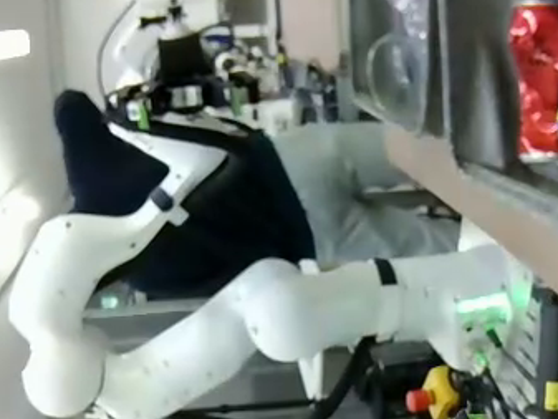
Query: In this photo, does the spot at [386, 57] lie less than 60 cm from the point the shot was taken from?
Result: No.
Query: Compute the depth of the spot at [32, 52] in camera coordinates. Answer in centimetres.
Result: 479.5
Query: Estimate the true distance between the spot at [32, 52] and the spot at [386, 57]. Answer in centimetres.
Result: 468.2
